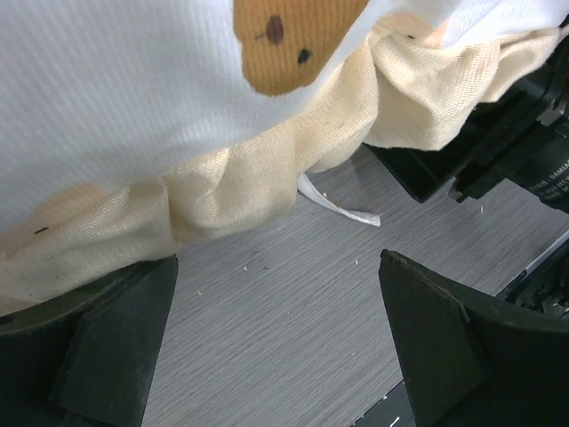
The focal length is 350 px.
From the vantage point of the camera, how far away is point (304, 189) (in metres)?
0.25

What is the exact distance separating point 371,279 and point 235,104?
0.796 ft

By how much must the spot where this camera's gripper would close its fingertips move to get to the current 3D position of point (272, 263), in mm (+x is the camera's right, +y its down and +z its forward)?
(-6, 16, 102)

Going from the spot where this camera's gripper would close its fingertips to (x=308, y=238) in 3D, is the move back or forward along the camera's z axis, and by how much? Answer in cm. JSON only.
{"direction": "forward", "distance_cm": 11.3}

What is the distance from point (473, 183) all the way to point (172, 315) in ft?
0.67

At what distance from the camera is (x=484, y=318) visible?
7.5cm

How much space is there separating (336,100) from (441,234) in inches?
10.18

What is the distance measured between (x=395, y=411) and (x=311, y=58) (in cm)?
33.4

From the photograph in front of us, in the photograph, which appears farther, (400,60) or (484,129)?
(484,129)

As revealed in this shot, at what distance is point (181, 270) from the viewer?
22.3 centimetres

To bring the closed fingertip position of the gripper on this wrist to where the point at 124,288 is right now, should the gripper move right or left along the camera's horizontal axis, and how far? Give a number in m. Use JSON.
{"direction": "left", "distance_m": 0.044}

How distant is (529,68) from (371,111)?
8.8 cm

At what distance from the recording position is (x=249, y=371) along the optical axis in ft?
0.82

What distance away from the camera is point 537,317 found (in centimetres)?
8.0

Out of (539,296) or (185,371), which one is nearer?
(185,371)

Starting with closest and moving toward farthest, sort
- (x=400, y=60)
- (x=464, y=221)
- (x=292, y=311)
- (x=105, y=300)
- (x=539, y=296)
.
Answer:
(x=105, y=300), (x=400, y=60), (x=292, y=311), (x=464, y=221), (x=539, y=296)

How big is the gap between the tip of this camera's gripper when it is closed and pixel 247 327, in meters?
0.12

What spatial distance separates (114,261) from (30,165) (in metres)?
0.04

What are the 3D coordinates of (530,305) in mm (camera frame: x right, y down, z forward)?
(270, 99, 380)

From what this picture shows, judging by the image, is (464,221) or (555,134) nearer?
(555,134)

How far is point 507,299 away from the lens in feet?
1.23

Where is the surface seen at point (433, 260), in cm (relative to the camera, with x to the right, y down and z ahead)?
(13.8, 4.2, 32.3)

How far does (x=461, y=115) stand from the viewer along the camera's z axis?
0.14 meters

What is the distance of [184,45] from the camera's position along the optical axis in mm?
62

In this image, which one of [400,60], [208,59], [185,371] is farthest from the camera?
[185,371]

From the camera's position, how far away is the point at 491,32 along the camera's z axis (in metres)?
0.13

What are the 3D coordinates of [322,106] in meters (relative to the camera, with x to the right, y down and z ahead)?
(0.011, -0.034, 0.108)
